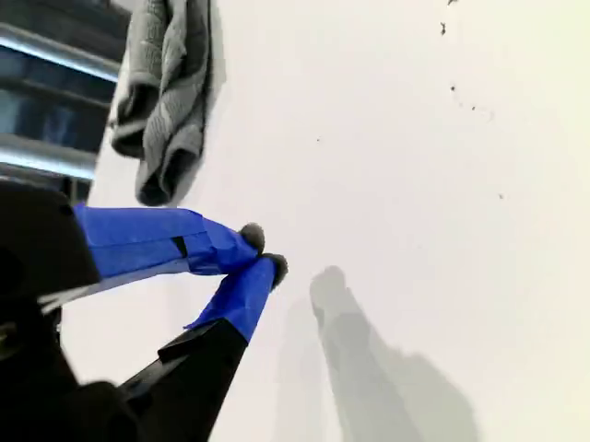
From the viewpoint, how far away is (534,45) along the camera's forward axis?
0.102 metres

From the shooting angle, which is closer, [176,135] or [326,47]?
[326,47]

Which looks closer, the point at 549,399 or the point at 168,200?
the point at 549,399

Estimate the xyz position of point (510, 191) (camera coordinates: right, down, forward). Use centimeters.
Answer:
(5.1, -0.7, 10.1)

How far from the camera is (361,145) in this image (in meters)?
0.148

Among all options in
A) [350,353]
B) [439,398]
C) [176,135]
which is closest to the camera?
[439,398]

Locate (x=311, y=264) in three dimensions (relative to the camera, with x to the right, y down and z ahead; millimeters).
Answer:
(5, 17, 160)

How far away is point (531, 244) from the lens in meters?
0.095

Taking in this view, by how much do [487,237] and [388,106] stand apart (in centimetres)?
5.8

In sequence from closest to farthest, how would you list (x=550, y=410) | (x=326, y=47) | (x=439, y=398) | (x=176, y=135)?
(x=550, y=410) < (x=439, y=398) < (x=326, y=47) < (x=176, y=135)

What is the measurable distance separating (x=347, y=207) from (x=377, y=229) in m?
0.018

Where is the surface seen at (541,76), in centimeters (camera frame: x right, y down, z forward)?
(5.8, -3.4, 9.9)

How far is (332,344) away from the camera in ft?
0.469

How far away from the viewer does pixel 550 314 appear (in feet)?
0.292

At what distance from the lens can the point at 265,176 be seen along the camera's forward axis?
0.663 ft

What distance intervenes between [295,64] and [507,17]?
105 millimetres

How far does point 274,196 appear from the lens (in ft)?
0.629

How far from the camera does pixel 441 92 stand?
0.123 meters

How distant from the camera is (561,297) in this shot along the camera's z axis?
88 millimetres

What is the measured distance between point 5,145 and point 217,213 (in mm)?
2796

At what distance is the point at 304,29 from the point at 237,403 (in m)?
0.173

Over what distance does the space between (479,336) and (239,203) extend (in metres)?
0.145

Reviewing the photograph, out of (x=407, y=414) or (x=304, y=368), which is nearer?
(x=407, y=414)
